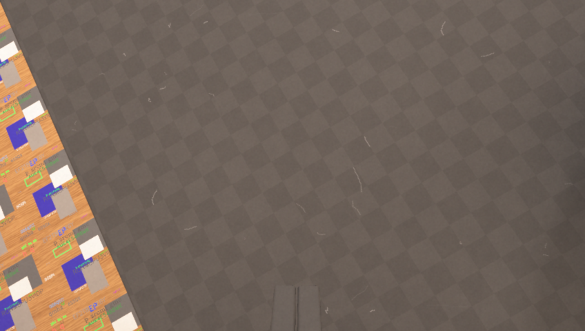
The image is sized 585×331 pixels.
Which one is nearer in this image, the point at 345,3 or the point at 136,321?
the point at 345,3

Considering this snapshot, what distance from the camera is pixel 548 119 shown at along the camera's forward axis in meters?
0.16

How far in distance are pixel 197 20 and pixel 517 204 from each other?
7.52 inches

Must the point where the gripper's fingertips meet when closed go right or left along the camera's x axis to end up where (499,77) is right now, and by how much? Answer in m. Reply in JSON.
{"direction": "right", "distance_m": 0.102}

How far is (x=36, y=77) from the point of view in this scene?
0.19 meters

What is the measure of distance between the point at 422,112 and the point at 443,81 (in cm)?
2.0

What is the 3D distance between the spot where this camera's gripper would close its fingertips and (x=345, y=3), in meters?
0.15

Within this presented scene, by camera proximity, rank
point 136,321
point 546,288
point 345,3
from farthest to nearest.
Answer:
point 136,321, point 345,3, point 546,288

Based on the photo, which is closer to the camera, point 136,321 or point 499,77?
point 499,77

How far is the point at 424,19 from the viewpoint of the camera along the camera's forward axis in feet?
0.56

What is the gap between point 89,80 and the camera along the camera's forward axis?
0.611 feet

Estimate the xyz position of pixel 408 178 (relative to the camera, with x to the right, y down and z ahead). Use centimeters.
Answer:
(5.7, 0.6, 16.0)

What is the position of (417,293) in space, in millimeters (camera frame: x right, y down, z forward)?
(58, 59, 152)

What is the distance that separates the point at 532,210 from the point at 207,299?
0.16 metres

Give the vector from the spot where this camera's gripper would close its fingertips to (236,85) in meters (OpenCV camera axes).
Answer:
(-0.031, -0.092, 0.062)

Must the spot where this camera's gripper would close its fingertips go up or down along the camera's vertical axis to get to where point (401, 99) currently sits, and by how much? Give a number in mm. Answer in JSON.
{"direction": "up", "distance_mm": 82}

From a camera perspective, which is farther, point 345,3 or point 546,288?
point 345,3

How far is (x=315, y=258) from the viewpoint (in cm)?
15.9

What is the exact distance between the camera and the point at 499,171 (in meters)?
0.16

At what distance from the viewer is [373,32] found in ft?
0.57

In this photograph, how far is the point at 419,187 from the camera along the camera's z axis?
0.521ft

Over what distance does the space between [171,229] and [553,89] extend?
203 millimetres

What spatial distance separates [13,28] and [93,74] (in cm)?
6.3

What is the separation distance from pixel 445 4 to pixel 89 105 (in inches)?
7.93

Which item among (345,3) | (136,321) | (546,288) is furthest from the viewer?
(136,321)

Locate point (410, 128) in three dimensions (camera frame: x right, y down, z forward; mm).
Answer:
(59, -18, 164)

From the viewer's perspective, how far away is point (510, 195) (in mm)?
154
